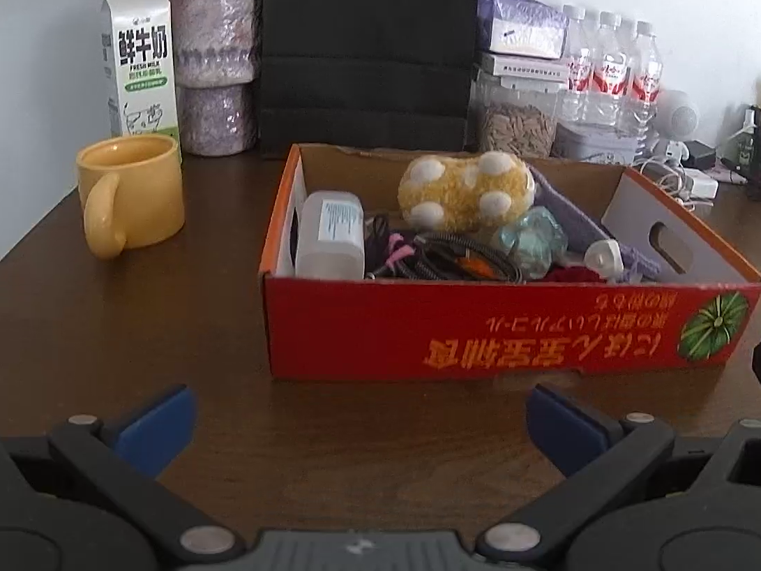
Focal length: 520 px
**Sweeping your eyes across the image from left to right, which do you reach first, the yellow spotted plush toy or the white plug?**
The yellow spotted plush toy

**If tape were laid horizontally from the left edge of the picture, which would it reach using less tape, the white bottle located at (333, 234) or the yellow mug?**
The yellow mug

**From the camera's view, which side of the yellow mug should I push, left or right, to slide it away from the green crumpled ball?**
Right

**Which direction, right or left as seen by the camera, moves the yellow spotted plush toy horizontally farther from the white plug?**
Left

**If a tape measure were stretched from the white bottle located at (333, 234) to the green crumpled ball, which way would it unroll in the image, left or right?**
Right

